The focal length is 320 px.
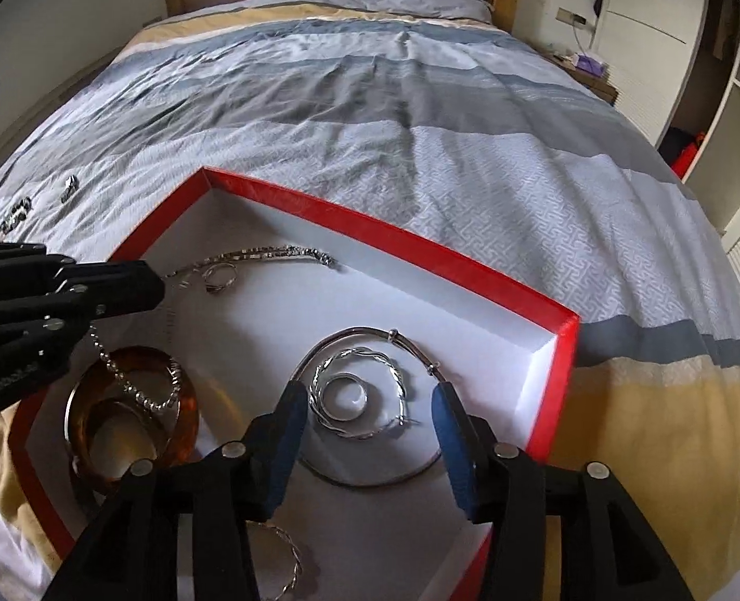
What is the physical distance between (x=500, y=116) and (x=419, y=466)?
304mm

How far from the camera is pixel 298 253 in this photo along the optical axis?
16.2cm

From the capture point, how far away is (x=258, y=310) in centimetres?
14.7

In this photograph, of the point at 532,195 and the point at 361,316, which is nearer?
the point at 361,316

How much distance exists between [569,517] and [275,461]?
0.08 m

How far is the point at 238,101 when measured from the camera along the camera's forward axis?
0.949 feet

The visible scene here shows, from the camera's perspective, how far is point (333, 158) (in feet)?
0.67

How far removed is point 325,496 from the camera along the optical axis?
105mm

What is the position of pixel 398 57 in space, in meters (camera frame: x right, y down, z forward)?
(0.044, -0.373, 0.388)

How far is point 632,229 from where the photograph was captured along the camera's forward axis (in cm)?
16.9

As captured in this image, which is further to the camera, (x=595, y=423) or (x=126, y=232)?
(x=126, y=232)

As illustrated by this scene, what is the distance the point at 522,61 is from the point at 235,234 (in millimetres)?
665

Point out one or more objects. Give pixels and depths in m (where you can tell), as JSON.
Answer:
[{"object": "twisted silver hoop", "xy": [359, 399]}, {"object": "larger plain bangle", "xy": [371, 478]}, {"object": "amber bangles", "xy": [128, 415]}, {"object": "red box", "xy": [389, 243], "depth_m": 0.132}, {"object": "chain", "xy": [258, 257]}]

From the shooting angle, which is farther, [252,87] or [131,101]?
[131,101]

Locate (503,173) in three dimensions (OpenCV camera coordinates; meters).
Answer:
(0.093, -0.089, 0.199)

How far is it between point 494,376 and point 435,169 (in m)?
0.14

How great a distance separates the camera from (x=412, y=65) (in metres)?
0.36

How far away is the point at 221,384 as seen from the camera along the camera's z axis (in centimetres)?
12.8
